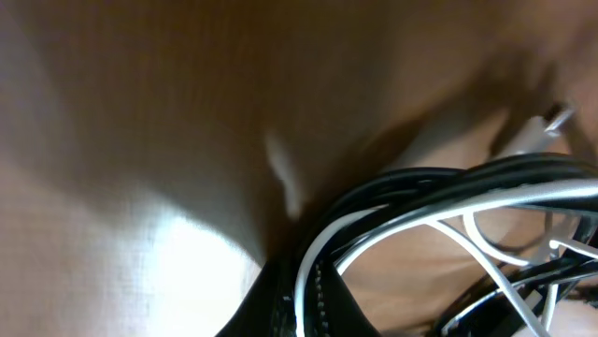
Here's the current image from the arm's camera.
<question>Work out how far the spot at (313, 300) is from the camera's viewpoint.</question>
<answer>~8.9 centimeters</answer>
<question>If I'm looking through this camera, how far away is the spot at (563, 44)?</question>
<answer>~7.2 centimeters</answer>
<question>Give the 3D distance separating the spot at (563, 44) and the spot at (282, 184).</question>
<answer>~7.6 centimeters</answer>
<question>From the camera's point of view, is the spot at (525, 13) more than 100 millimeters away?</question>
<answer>no</answer>
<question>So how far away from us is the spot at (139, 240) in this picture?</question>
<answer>~7.6 centimeters</answer>
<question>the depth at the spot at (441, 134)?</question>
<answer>~7.9 centimeters</answer>
